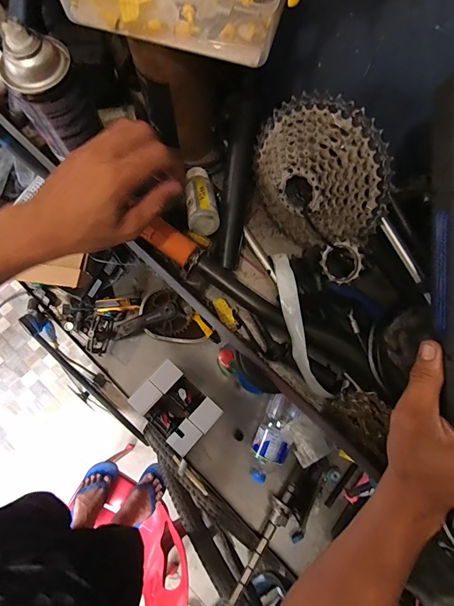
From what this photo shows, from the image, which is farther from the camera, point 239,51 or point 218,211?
point 218,211

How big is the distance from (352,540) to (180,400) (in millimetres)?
630

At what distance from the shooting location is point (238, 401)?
96.7cm

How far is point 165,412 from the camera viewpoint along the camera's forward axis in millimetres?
881

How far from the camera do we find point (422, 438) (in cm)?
26.3

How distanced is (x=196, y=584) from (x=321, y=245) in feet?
5.652

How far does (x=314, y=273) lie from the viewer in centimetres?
40.1

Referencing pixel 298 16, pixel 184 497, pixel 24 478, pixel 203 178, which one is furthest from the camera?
pixel 24 478

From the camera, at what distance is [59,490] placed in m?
1.574

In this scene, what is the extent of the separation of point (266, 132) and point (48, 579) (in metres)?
0.654

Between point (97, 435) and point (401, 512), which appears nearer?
point (401, 512)

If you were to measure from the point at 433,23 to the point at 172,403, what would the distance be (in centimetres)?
84.9

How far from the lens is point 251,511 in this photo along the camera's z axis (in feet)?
2.915

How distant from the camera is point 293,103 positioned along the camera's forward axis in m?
0.339

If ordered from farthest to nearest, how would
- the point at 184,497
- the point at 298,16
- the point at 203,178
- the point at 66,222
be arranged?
the point at 184,497 → the point at 203,178 → the point at 298,16 → the point at 66,222

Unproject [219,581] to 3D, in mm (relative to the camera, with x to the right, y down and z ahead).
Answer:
(-19, 747, 924)

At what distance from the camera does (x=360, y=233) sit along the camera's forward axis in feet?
1.188

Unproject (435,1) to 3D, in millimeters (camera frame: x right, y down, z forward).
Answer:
(160, -231, 264)

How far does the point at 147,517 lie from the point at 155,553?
0.110 meters

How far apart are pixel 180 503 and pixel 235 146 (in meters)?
1.021

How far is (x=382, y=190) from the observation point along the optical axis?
0.325m

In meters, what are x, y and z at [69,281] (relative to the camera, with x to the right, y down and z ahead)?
(-0.388, -0.052, 0.851)

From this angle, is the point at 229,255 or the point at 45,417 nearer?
the point at 229,255
